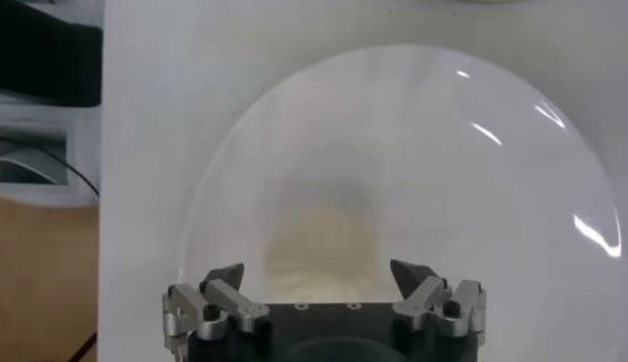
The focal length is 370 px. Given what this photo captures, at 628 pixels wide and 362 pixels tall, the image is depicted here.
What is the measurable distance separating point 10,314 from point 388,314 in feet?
4.057

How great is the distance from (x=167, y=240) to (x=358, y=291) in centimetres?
14.6

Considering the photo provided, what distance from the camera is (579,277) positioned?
10.55 inches

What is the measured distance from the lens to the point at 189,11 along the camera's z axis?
27.2cm

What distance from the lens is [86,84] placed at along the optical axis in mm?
728

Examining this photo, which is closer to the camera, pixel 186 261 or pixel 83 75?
pixel 186 261

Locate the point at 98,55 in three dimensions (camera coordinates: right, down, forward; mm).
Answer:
(-447, -259, 739)

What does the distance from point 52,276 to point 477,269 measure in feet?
3.673

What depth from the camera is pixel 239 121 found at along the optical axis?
244 millimetres

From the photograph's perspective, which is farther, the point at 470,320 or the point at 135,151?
the point at 135,151

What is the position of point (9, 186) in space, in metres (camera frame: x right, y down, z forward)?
(-0.646, 0.012, 0.743)

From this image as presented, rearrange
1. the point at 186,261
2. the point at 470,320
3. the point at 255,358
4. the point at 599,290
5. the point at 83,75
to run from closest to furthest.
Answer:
1. the point at 255,358
2. the point at 470,320
3. the point at 186,261
4. the point at 599,290
5. the point at 83,75

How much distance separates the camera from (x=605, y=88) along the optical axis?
28.9cm

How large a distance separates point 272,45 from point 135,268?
0.194m

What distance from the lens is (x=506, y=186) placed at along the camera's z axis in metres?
0.273

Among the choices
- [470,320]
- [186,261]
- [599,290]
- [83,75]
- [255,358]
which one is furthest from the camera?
[83,75]

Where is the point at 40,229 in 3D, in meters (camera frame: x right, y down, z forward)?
(-0.762, 0.135, 0.977)

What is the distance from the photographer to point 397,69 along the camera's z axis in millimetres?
255

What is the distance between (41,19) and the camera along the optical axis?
665 mm

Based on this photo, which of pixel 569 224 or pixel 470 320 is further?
pixel 569 224

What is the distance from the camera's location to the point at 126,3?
26.9 cm

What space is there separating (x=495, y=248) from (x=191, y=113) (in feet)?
0.814

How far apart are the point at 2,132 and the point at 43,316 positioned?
1.775ft
